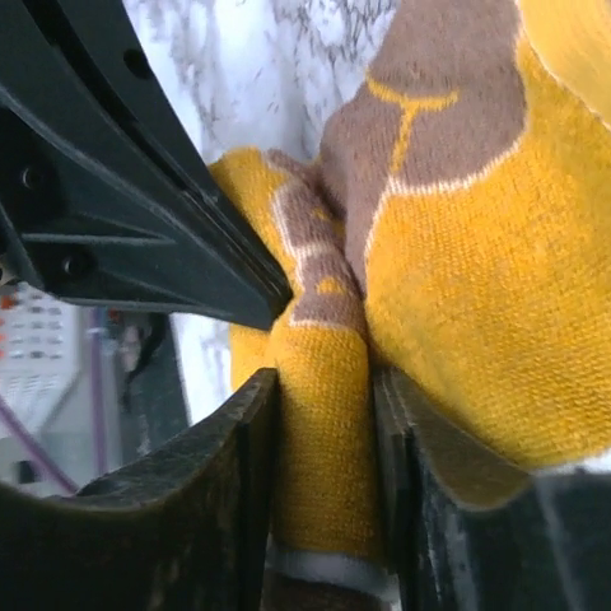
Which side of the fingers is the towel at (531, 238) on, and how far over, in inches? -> Best guess: 1.6 in to the right.
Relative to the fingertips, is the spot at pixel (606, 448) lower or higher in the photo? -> The spot at pixel (606, 448) is lower in the photo.
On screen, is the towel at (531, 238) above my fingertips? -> Yes.
